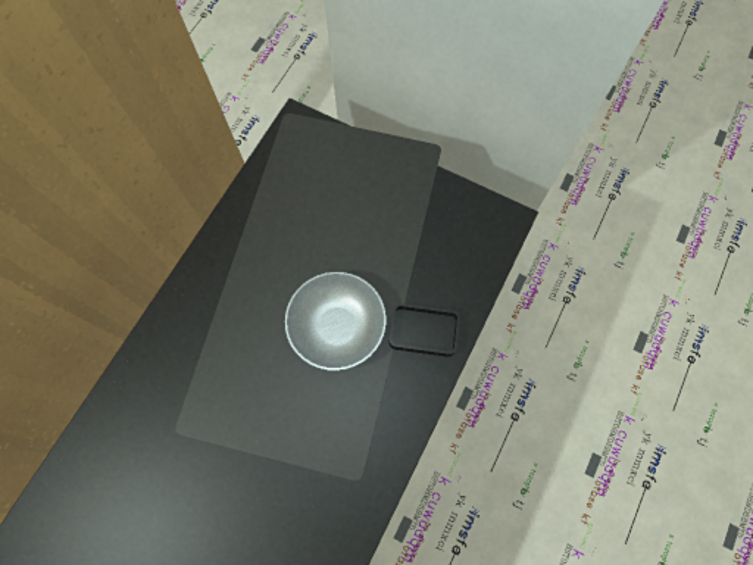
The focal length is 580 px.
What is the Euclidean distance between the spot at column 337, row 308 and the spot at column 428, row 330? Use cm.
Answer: 15.3 cm
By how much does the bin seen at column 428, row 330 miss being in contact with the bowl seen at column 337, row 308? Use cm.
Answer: 1.5 cm
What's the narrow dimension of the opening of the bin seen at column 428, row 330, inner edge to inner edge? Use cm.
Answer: 6.2 cm
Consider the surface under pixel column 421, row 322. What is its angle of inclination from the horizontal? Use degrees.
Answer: 0 deg
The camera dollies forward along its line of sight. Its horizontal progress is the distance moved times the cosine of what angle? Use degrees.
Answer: 72 deg
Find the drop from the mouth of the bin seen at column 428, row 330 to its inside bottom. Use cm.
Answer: 2.0 cm
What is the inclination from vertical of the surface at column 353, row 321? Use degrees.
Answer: 88 deg
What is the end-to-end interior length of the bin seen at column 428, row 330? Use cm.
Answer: 9.8 cm
